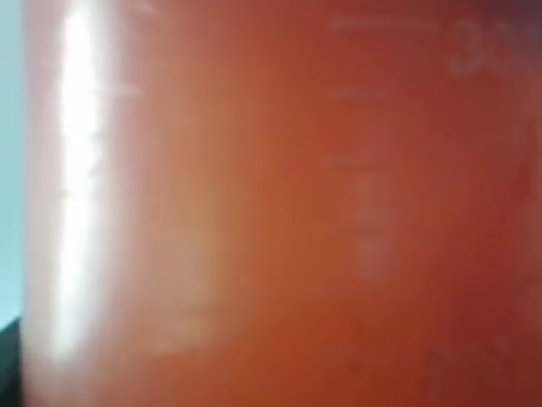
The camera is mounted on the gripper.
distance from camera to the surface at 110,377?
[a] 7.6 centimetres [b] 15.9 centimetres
a
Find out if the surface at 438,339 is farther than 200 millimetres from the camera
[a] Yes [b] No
b
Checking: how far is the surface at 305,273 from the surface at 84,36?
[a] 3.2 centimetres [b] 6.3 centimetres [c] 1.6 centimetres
a
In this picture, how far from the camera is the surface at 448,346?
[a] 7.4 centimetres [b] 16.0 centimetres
a
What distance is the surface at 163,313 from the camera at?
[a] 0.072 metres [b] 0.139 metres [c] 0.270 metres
a
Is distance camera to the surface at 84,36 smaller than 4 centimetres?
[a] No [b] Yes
a
